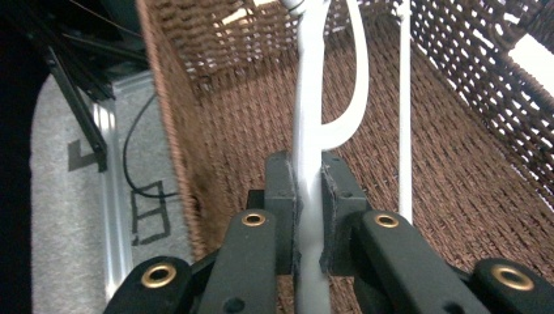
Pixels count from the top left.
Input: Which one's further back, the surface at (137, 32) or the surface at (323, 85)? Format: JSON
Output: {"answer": "surface at (137, 32)"}
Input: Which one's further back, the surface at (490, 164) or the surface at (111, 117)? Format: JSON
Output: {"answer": "surface at (111, 117)"}
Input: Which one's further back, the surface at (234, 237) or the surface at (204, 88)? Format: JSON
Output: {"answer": "surface at (204, 88)"}
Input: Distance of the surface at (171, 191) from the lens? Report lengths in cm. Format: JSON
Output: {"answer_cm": 103.5}
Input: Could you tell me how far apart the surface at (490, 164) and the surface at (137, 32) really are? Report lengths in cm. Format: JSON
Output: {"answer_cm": 124.7}
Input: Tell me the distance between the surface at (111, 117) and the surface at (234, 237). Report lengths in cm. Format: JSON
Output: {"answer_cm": 132.4}
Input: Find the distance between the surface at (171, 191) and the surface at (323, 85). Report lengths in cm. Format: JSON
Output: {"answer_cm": 87.4}
